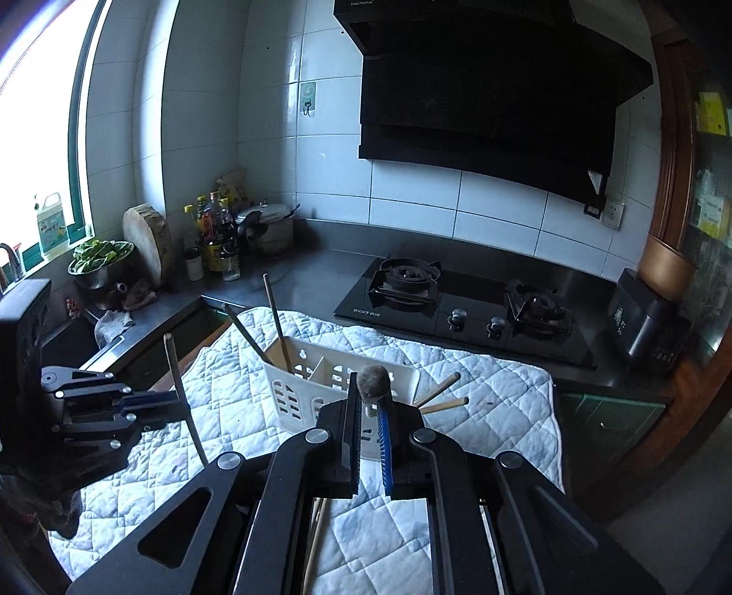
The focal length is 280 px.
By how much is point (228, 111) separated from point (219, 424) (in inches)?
48.50

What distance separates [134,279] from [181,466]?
79.7 cm

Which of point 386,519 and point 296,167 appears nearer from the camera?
point 386,519

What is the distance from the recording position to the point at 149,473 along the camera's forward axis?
28.5 cm

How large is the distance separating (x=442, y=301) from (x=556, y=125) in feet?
2.333

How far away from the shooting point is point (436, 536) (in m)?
0.048

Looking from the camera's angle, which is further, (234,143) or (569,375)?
(234,143)

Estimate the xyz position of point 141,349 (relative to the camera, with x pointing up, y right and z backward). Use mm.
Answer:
(-102, -605, -581)

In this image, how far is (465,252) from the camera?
0.976 m

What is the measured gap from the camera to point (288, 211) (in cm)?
102.2

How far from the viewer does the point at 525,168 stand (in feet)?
2.368

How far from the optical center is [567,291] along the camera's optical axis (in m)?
0.890

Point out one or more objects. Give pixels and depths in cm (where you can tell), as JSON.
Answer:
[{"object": "pot", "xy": [270, 229], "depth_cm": 97.0}, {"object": "range hood", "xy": [485, 91], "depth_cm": 61.3}, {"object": "black gas hob", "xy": [462, 306]}, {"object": "black appliance", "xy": [645, 320]}]

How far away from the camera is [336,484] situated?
65mm

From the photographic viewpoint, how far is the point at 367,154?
0.873 metres

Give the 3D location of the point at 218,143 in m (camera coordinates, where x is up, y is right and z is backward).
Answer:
(0.718, -0.625, -0.928)

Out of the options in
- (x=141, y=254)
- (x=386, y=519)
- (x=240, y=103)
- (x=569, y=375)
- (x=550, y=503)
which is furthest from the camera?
(x=240, y=103)

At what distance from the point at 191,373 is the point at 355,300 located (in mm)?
473
